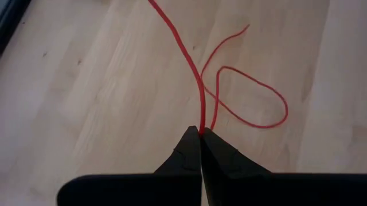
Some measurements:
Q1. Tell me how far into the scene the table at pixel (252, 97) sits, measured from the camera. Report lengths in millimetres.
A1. That's 215 mm.

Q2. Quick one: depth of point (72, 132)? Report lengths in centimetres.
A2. The depth is 25.2 cm.

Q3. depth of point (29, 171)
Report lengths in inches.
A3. The camera is 9.9 in from point (29, 171).

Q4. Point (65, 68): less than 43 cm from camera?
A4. Yep.

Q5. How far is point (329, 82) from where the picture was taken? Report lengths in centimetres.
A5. It's roughly 20.1 cm from the lens.

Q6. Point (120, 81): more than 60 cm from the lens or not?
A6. Nope.

